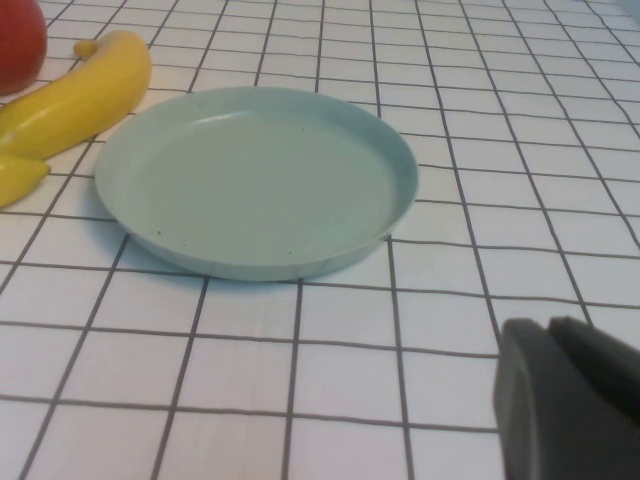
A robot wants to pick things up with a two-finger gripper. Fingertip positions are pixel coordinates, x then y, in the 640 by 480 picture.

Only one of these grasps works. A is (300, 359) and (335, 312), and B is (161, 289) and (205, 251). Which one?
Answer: B

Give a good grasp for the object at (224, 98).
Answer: [[361, 217], [426, 243]]

